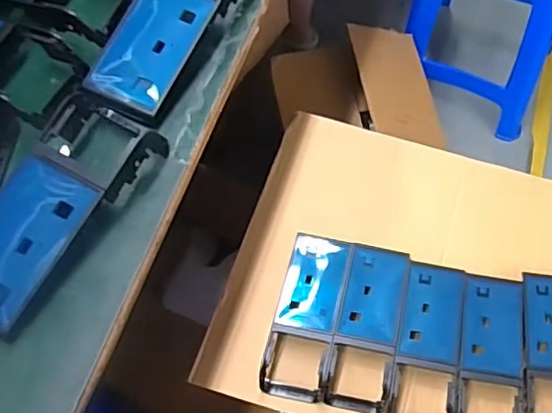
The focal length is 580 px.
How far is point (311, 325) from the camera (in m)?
0.70
